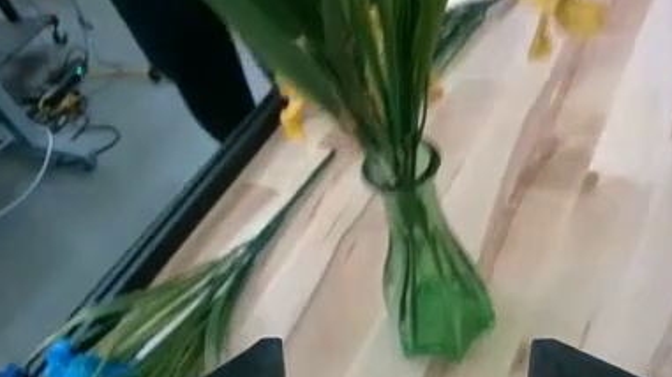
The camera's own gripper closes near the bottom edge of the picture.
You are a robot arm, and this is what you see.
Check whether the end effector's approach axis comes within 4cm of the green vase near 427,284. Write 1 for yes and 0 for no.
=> 0
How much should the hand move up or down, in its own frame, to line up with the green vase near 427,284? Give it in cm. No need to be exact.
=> Down: 6cm.
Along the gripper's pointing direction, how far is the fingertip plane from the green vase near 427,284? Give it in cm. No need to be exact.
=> 19cm.
